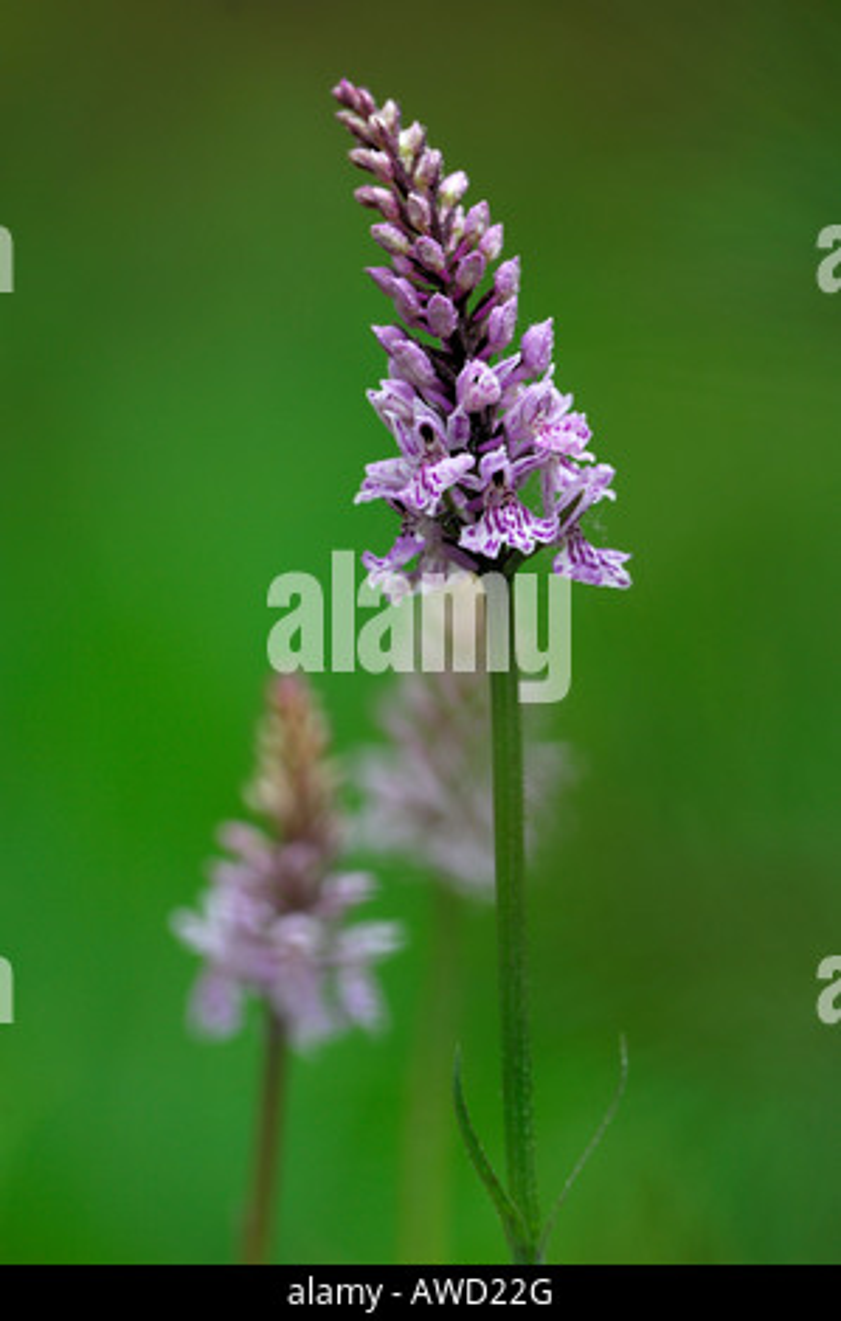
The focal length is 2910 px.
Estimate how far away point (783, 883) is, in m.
0.54
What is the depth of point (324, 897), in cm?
58.6
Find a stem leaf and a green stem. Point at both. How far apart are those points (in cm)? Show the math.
Stem leaf: pixel (589, 1148), depth ≈ 41.7 cm
Green stem: pixel (513, 937), depth ≈ 41.9 cm
Offset in the image plane ≈ 3.2 cm
Depth offset = 41.9 - 41.7 = 0.2 cm
Straight-line distance = √(offset in the image plane² + depth offset²) = √(3.2² + 0.2²) = 3.2 cm
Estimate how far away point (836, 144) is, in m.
0.51
